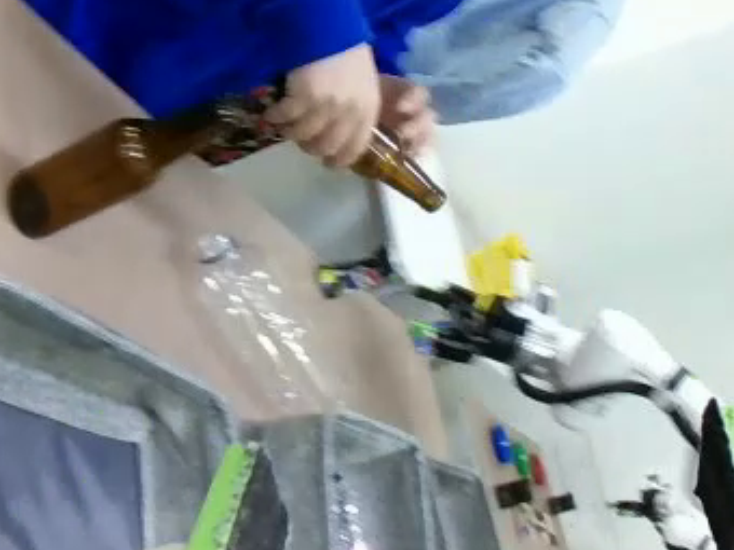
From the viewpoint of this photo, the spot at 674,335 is 3678 mm away.
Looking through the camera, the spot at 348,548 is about 770 mm away.
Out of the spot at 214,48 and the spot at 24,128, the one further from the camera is the spot at 214,48.
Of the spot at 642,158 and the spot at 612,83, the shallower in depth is the spot at 612,83.
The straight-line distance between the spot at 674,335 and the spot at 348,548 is 3296 mm.
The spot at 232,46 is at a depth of 767 mm.
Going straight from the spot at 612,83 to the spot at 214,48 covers 1994 mm.
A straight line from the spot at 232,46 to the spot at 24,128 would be 265 mm long.
